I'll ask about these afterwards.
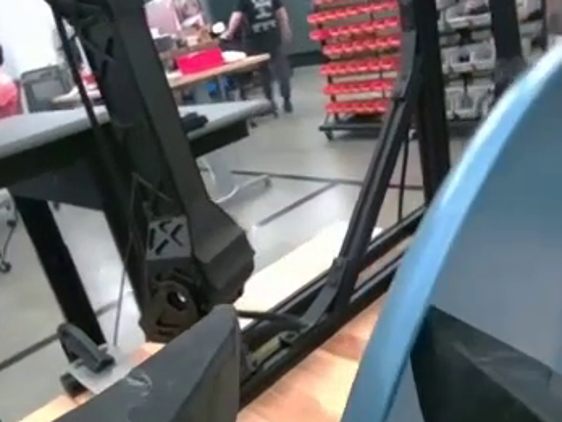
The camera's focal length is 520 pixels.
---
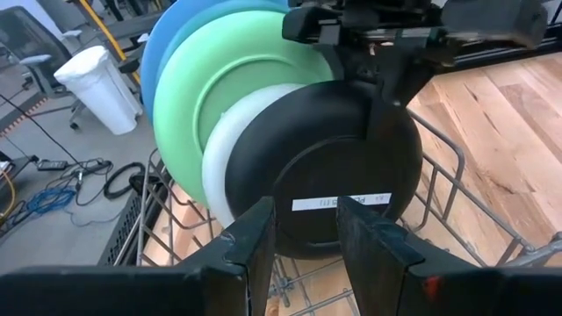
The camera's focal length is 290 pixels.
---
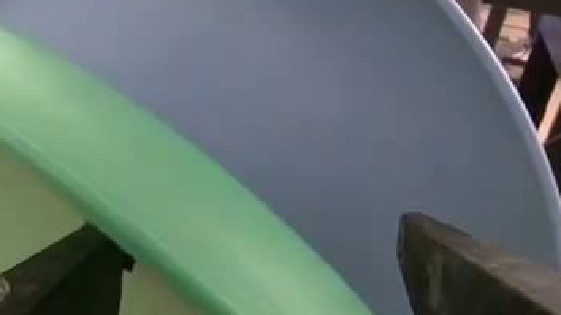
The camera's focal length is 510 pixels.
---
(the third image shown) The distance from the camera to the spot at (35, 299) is 6.4 centimeters.
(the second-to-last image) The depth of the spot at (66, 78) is 207.1 centimeters.
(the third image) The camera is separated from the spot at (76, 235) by 8.8 centimeters.
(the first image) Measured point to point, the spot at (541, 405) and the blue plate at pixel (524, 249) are 10.6 centimeters apart.
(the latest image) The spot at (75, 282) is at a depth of 7.4 centimeters.
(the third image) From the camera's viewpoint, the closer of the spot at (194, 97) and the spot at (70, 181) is the spot at (70, 181).
